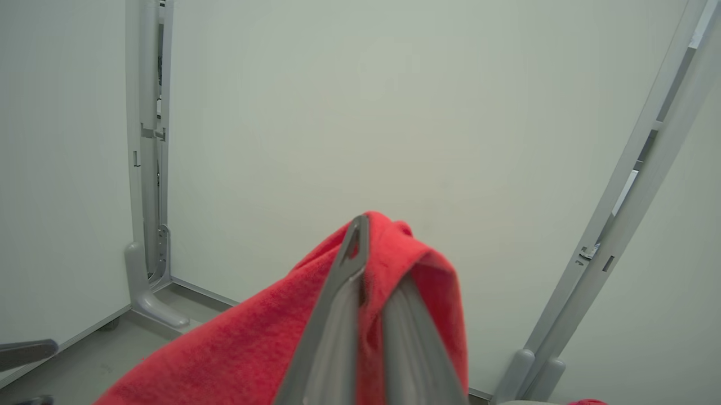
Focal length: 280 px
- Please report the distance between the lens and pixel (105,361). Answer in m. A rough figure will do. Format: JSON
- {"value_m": 0.60}
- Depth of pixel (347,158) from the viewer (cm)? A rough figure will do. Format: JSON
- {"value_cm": 59}
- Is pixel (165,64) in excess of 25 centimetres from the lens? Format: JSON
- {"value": true}
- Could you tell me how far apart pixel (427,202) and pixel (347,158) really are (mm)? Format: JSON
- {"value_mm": 194}
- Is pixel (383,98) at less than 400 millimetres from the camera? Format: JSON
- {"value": false}
